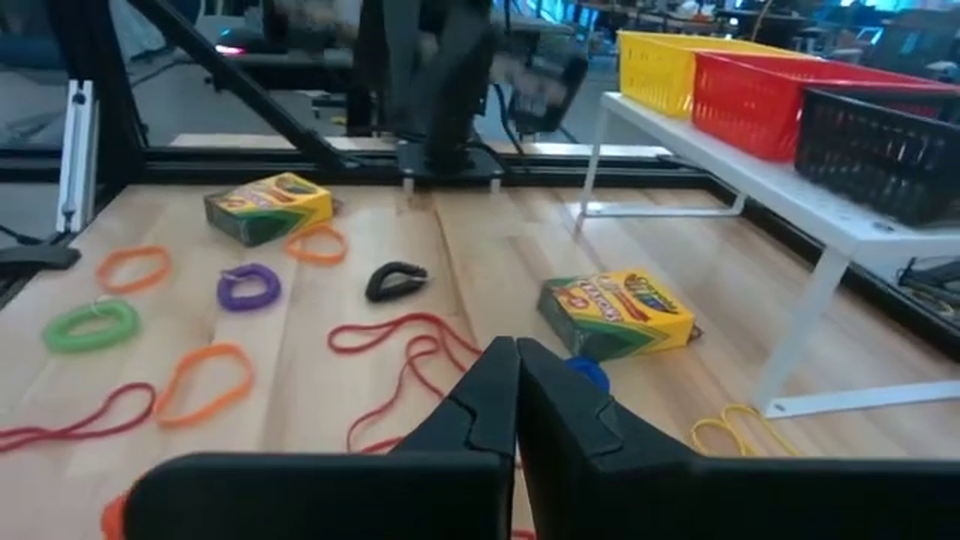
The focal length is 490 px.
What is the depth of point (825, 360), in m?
0.379
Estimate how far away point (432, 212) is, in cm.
53.9
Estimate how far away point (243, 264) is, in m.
0.418
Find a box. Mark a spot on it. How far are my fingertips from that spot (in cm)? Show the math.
Where the fingertips would meet: at (525, 358), depth ≈ 10.9 cm
Box: at (615, 314), depth ≈ 35.7 cm
Forward = object depth - fingertip depth = 35.7 - 10.9 = 24.8 cm
Right of the fingertips ≈ 9.1 cm
Down from the fingertips ≈ 1.0 cm
Straight-line distance = sqrt(forward^2 + right^2 + down^2) = sqrt(24.8^2 + 9.1^2 + 1.0^2) = 26.4 cm
